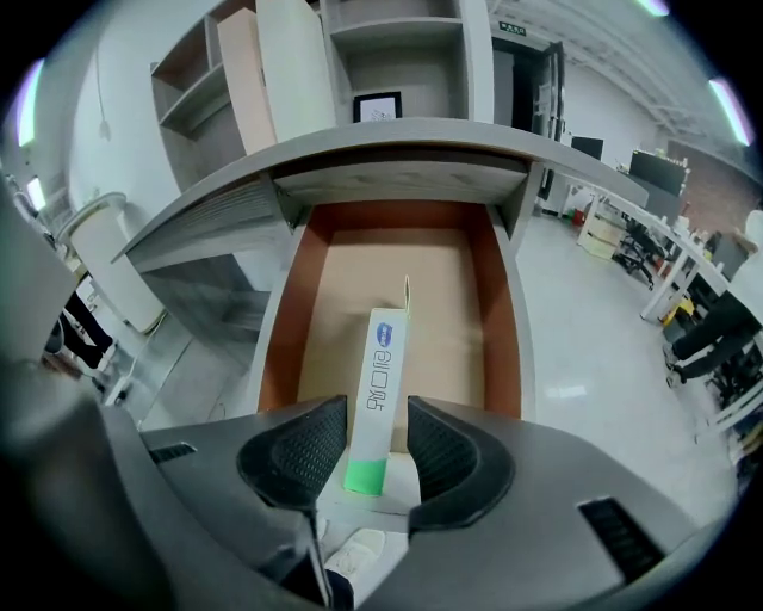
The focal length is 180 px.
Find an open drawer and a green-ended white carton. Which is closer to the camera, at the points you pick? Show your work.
Open drawer: at (281, 333), depth ≈ 14.0 cm
Green-ended white carton: at (384, 357), depth ≈ 10.2 cm
Depths: 10.2 < 14.0
Closer: green-ended white carton
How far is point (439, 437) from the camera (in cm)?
7.2
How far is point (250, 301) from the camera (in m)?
0.648
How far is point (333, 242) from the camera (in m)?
0.219
